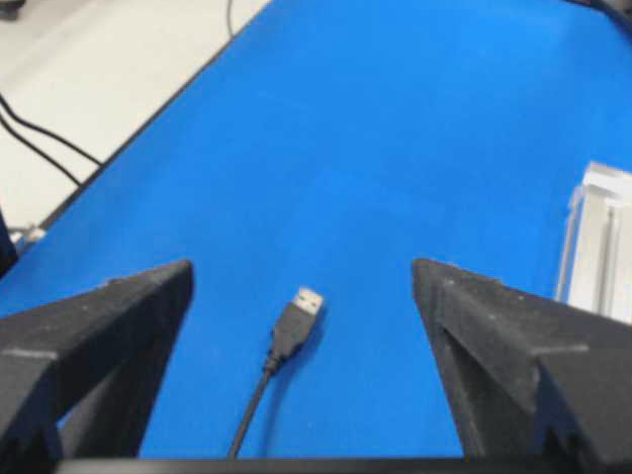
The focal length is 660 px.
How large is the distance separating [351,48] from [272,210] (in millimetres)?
169

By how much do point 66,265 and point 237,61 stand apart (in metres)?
0.190

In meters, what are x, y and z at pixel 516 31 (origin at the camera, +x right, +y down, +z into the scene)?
(0.147, -0.151, 0.485)

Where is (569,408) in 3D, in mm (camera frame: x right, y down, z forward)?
(28, 19, 73)

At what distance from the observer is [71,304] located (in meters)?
0.108

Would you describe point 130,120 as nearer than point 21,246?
No

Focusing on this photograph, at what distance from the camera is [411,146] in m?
0.381

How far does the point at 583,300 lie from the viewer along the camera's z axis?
11.07 inches

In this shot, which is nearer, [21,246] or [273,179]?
[21,246]

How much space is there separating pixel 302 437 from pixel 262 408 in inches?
0.77

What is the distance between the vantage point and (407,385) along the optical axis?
0.890ft

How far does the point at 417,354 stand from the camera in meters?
0.282

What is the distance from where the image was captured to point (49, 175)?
114.8cm

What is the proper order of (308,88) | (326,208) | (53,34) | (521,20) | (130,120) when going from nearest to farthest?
(326,208)
(308,88)
(521,20)
(130,120)
(53,34)

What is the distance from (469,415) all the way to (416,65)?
35.1 centimetres

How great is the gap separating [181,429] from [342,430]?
2.44 inches

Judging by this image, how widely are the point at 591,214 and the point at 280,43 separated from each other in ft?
0.765

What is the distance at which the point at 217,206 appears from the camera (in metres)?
0.333

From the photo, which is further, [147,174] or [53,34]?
[53,34]

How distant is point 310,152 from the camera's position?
369 millimetres

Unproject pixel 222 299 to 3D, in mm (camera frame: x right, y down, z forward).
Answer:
(-42, 28, 293)

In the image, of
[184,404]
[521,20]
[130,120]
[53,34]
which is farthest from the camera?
[53,34]

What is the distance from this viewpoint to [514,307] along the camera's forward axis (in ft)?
0.351
